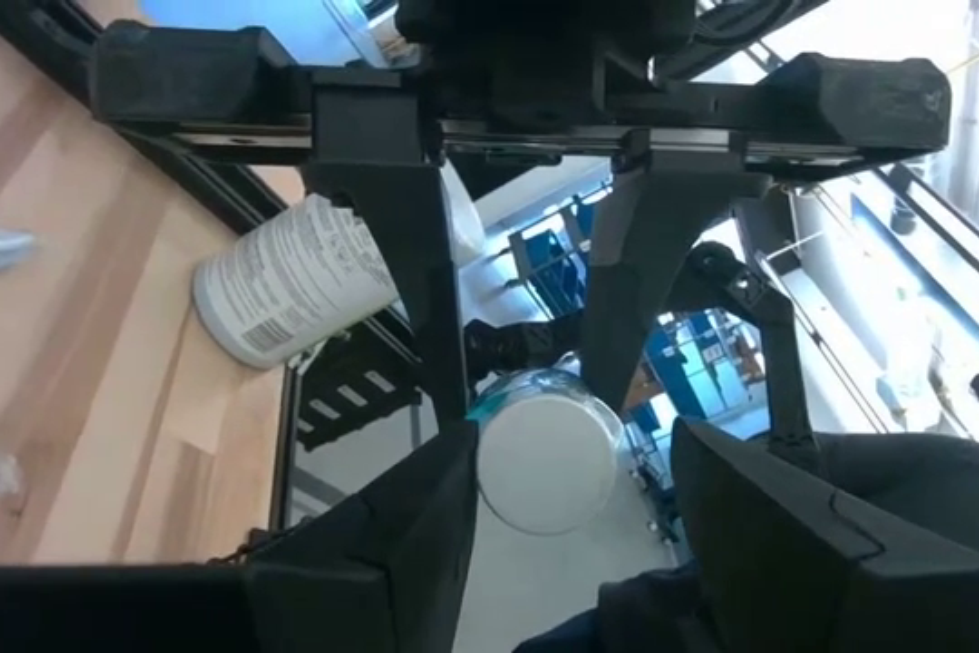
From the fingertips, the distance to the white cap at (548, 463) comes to 15 mm.
